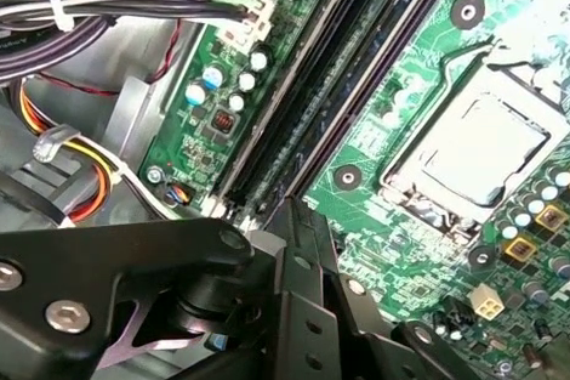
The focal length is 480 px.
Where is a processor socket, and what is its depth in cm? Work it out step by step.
Position in the image: (495, 129)
Opposite edges: (430, 113), (520, 183)
Size in pixels = sqrt((520 - 430)^2 + (183 - 113)^2) = 114 px
True size ≈ 4.8 cm
Distance = focal length * true size / size in pixels = 480 * 4.8 / 114 = 20.2 cm
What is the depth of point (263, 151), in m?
0.196
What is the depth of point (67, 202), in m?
0.177
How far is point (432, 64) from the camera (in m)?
0.182
